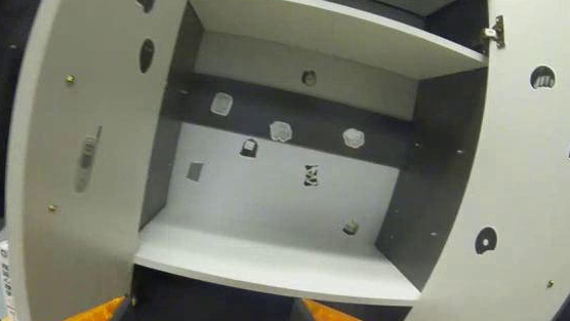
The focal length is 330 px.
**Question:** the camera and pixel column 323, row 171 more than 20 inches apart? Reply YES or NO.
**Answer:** YES.

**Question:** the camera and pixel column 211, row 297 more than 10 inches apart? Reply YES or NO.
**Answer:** YES.

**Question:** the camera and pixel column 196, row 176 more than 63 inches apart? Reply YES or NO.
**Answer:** NO.

